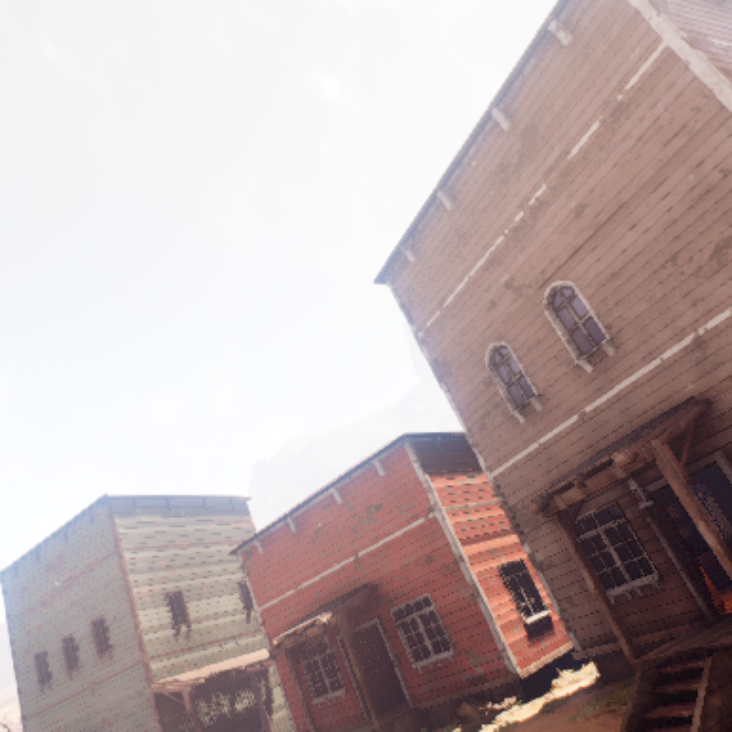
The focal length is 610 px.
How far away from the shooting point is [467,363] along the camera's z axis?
579 inches

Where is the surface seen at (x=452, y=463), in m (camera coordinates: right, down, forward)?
(2.32, 2.79, 17.21)

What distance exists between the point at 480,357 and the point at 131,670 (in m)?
16.2

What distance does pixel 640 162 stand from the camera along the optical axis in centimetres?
1093

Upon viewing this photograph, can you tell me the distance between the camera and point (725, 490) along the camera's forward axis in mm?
17813

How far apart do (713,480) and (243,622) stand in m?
17.6

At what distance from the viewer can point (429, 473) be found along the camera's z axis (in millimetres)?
16128

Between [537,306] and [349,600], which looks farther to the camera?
[349,600]

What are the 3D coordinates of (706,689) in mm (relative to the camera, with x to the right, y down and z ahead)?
(4144, 4018, 7797)

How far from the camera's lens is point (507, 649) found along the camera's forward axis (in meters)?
14.1

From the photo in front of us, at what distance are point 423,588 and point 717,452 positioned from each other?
797cm

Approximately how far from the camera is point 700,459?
10423mm

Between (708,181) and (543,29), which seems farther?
(543,29)

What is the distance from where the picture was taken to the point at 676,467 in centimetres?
904

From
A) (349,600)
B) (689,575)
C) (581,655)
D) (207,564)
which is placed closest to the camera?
(689,575)

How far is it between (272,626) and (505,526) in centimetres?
804

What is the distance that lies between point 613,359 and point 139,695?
18.4m

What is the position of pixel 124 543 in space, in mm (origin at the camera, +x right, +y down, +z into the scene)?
(-9118, 6698, 21519)

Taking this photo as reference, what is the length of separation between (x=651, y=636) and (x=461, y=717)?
457 cm

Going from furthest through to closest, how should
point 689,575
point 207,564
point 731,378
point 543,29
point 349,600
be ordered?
1. point 207,564
2. point 349,600
3. point 543,29
4. point 689,575
5. point 731,378

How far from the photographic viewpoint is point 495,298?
1380cm

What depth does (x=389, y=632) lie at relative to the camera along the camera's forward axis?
16.1m
